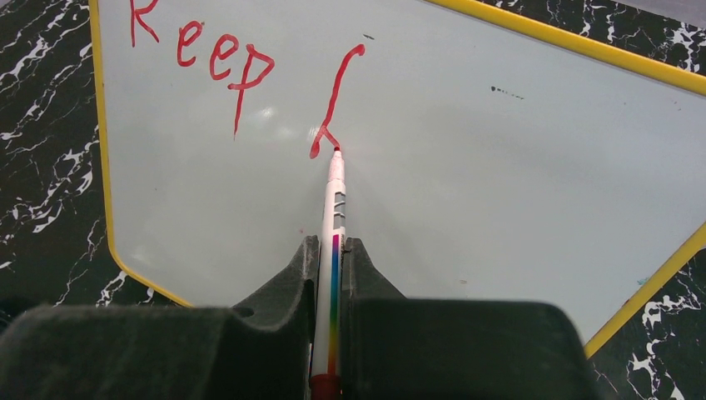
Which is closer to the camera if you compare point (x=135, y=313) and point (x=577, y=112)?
point (x=135, y=313)
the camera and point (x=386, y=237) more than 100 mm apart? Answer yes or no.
yes
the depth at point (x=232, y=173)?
233 mm
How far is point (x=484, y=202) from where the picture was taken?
185 mm
